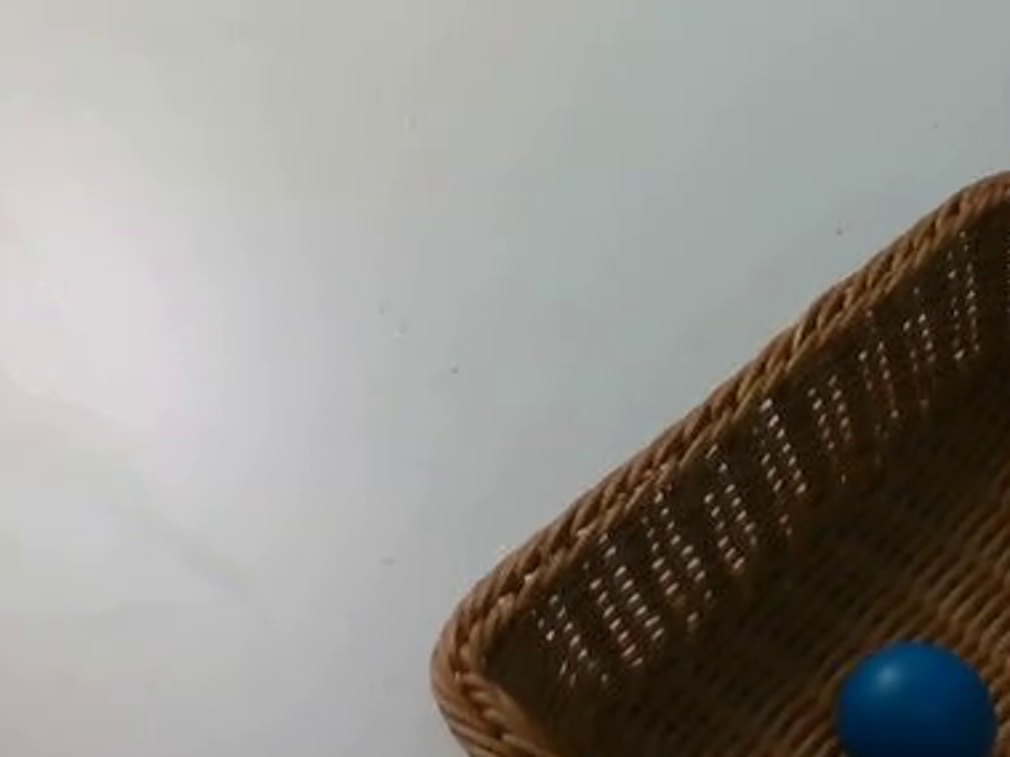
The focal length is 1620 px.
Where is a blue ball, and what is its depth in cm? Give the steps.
Pixel: (912, 718)
Endpoints: (838, 722), (995, 722)
Apparent size = 995 − 838 = 157 px
Real size ≈ 4.3 cm
Depth = focal length × real size ÷ apparent size = 1620 × 4.3 ÷ 157 = 44.4 cm
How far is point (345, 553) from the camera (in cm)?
51.1
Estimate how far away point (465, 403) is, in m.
0.55
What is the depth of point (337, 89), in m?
0.64
